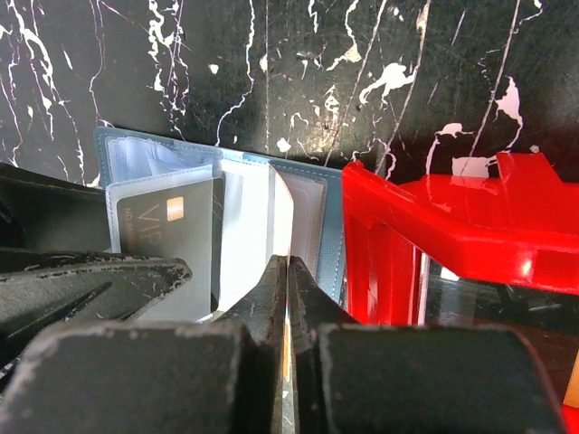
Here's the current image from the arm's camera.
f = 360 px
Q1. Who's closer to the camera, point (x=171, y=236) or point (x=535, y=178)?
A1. Point (x=535, y=178).

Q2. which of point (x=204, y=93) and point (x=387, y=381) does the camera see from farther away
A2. Point (x=204, y=93).

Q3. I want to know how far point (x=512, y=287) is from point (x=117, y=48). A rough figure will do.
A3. 217 mm.

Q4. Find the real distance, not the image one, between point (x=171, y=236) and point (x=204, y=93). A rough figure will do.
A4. 72 mm.

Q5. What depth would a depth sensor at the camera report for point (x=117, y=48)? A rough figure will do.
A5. 184 mm.

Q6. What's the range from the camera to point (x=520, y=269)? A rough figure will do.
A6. 66 mm.

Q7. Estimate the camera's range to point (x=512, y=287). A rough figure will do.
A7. 133 mm.

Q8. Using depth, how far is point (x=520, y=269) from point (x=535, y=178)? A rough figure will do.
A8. 50 mm.

